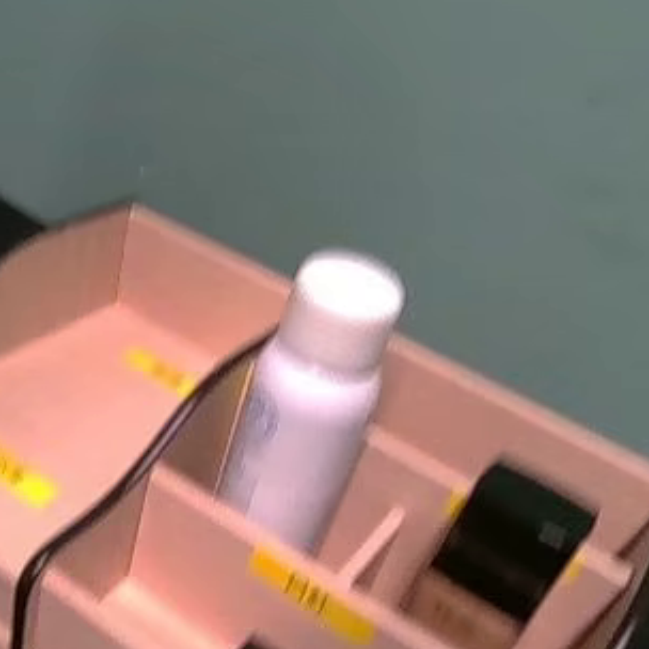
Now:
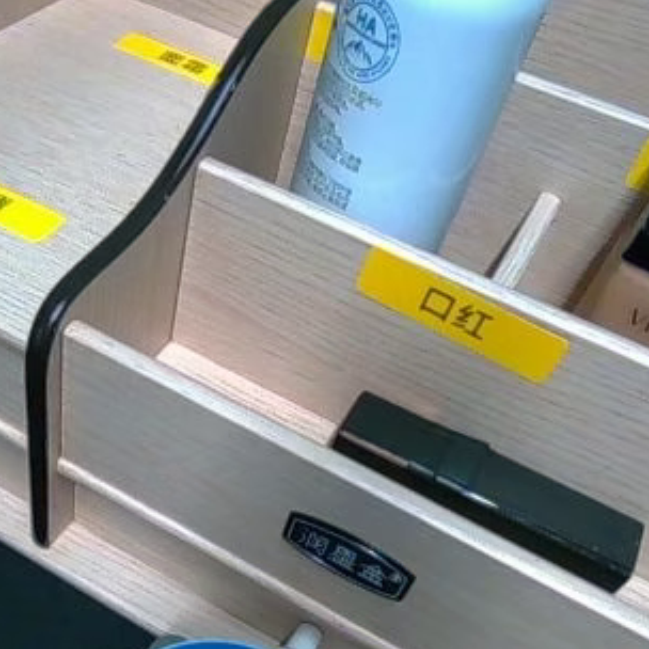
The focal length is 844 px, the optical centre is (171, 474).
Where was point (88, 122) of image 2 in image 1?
[89, 419]
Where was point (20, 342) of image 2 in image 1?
[13, 578]
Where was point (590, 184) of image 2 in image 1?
[421, 512]
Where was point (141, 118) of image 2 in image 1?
[128, 418]
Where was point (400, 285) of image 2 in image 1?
[273, 571]
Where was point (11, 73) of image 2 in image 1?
[42, 375]
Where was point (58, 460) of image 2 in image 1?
out of view
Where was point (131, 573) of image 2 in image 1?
out of view
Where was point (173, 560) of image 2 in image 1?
out of view
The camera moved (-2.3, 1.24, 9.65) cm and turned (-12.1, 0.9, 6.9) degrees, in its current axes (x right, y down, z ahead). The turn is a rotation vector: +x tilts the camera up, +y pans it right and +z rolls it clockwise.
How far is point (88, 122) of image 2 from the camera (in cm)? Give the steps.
Same point in image 1: (89, 419)
Lens distortion: small
Without the rotation = (89, 419) rotated by (12.1, -0.9, -6.9) degrees = (55, 247)
Parallax in y = 247 - 122 = 125 px
Pixels from centre = 247 - 474 = -227 px
Depth = (focal length × move down - pixels from centre × move ahead) / parallax = (844 × 1.24 - (-227) × 9.65) / 125 = (1046.56 - (-2190.55)) / 125 = 3237.11 / 125 = 25.9 cm
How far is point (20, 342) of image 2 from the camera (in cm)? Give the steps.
Same point in image 1: (13, 578)
Lens distortion: small
Without the rotation = (13, 578) rotated by (12.1, -0.9, -6.9) degrees = (3, 419)
Parallax in y = 419 - 342 = 77 px
Pixels from centre = 419 - 474 = -55 px
Depth = (focal length × move down - pixels from centre × move ahead) / parallax = (844 × 1.24 - (-55) × 9.65) / 77 = (1046.56 - (-530.75)) / 77 = 1577.31 / 77 = 20.5 cm
